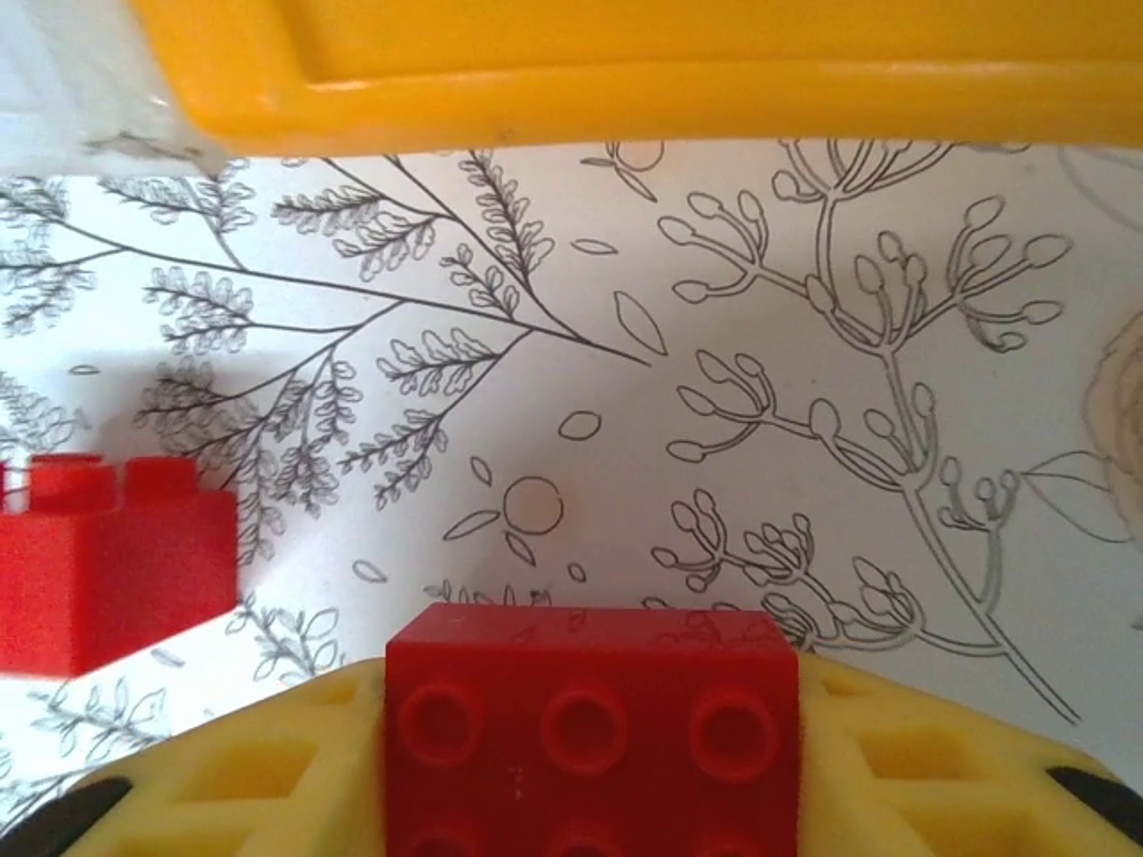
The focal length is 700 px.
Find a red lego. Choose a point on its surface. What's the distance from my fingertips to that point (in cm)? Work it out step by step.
Where the fingertips would meet: at (585, 693), depth ≈ 9.3 cm
Red lego: at (554, 731), depth ≈ 7.6 cm
Ahead = object depth - fingertip depth = 7.6 - 9.3 = -1.7 cm
Right of the fingertips ≈ -0.4 cm
Down from the fingertips ≈ -0.3 cm
Straight-line distance = √(ahead² + right² + down²) = √((-1.7)² + (-0.4)² + (-0.3)²) = 1.8 cm
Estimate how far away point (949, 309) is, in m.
0.096
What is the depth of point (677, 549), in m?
0.101
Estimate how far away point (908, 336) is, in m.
0.097
